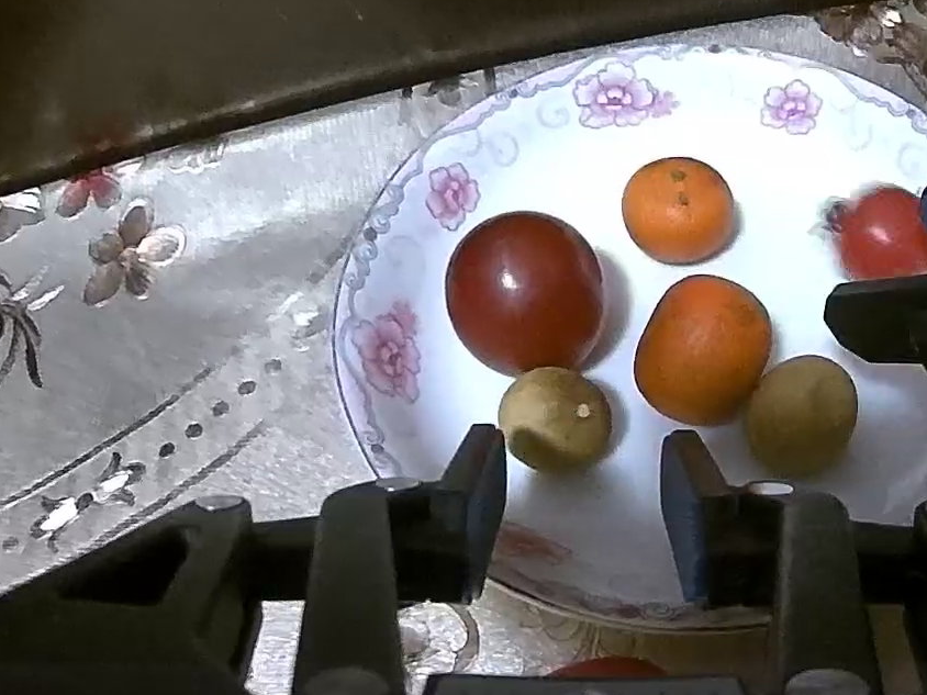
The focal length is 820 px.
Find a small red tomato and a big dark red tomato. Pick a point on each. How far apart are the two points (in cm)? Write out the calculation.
Small red tomato: at (875, 234), depth ≈ 19.2 cm
Big dark red tomato: at (524, 292), depth ≈ 19.3 cm
Difference across the image ≈ 8.7 cm
Depth difference = 19.3 - 19.2 = 0.1 cm
Distance = √(difference across the image² + depth difference²) = √(8.7² + 0.1²) = 8.7 cm
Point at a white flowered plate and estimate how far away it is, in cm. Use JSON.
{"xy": [403, 265], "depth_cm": 22.2}
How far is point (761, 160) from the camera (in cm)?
25.4
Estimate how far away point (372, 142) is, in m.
0.284
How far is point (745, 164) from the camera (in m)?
0.255
